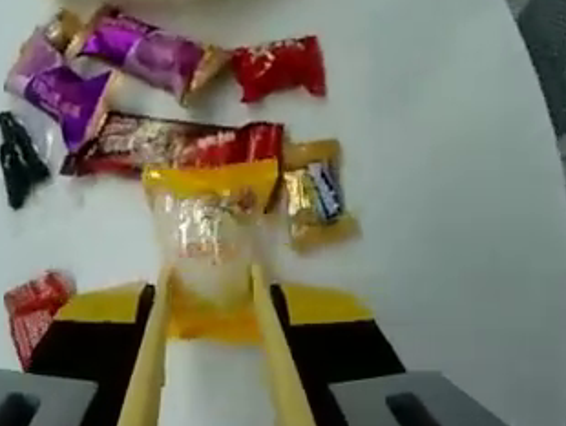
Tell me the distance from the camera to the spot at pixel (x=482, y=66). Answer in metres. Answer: 0.174 meters
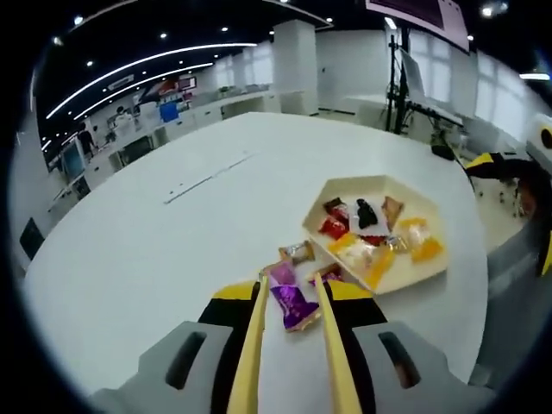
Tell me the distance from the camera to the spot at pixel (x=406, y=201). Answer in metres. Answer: 0.263 meters
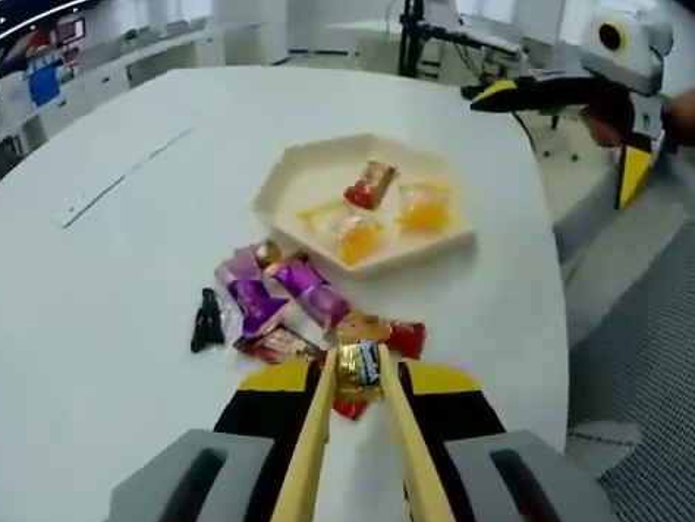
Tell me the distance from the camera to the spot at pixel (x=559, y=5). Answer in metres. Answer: 2.298 meters
